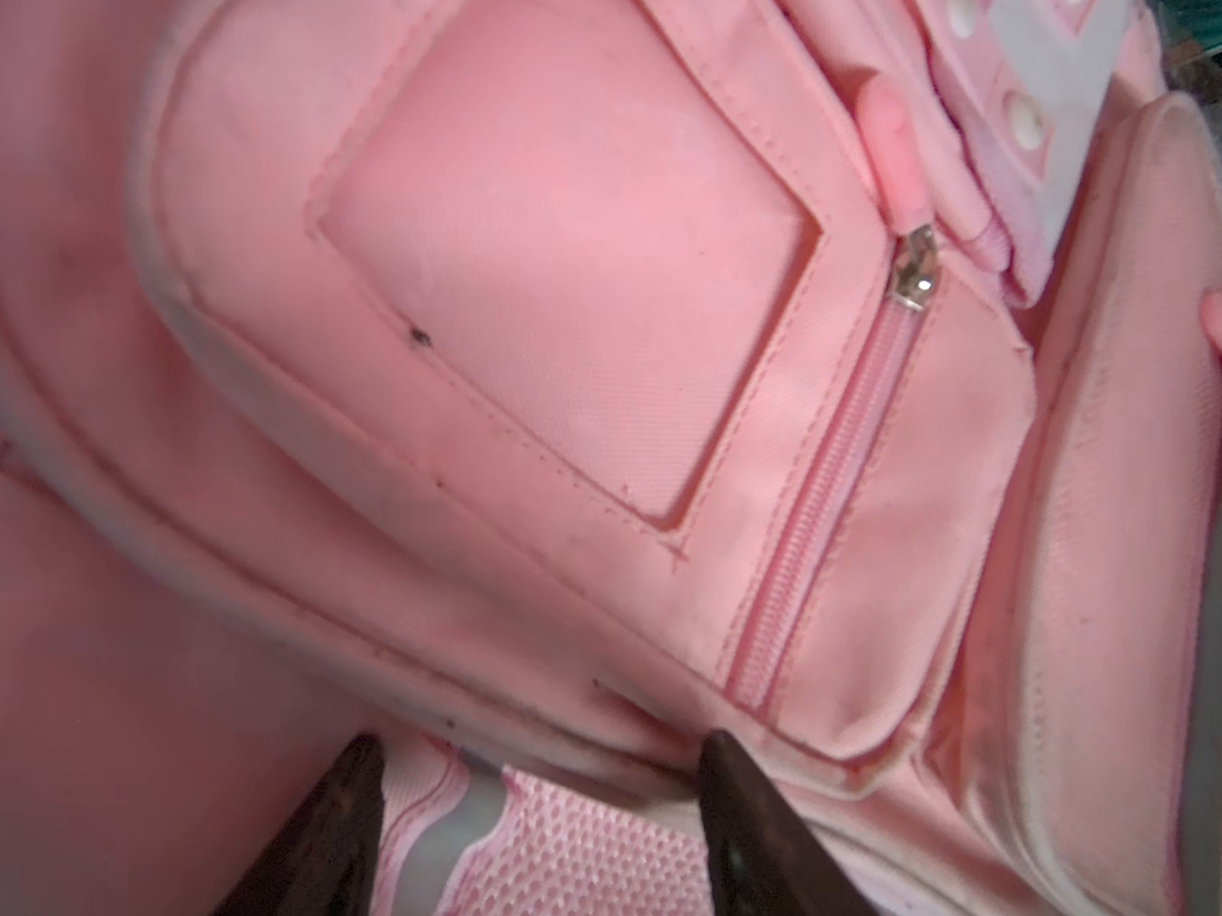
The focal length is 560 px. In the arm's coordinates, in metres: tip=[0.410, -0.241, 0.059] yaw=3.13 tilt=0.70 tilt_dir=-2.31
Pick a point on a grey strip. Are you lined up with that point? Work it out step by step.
Grey strip: pixel (466, 825)
Where the gripper would land if lowered vertically: (531, 766)
Error right in the picture ≈ -0.008 m
Error up in the picture ≈ -0.012 m
Picture right, in the arm's axes = (cos(yaw), sin(yaw)) = (cos(3.13), sin(3.13)) = (-1.000, 0.012)
Picture up, in the arm's axes = (-sin(yaw), cos(yaw)) = (-0.012, -1.000)
Move = error right * picture right + error up * picture up = -0.008 * (-1.000, 0.012) + (-0.012) * (-0.012, -1.000) = (0.008, 0.012) m
New position = tip + move = (0.410, -0.241) + (0.008, 0.012) = (0.418, -0.229) m
Distance to move = sqrt(0.008^2 + 0.012^2) = 0.014 m
Lined up (within 0.02 m)? 0.014 < 0.02, so yes
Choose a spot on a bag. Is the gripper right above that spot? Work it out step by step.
Bag: pixel (544, 365)
Where the gripper would land if lowered vertically: (531, 766)
Error right in the picture ≈ -0.002 m
Error up in the picture ≈ 0.062 m
Picture right, in the arm's axes = (cos(yaw), sin(yaw)) = (cos(3.13), sin(3.13)) = (-1.000, 0.012)
Picture up, in the arm's axes = (-sin(yaw), cos(yaw)) = (-0.012, -1.000)
Move = error right * picture right + error up * picture up = -0.002 * (-1.000, 0.012) + 0.062 * (-0.012, -1.000) = (0.001, -0.062) m
New position = tip + move = (0.410, -0.241) + (0.001, -0.062) = (0.411, -0.303) m
Distance to move = sqrt(0.001^2 + (-0.062)^2) = 0.062 m
Lined up (within 0.02 m)? 0.062 >= 0.02, so no
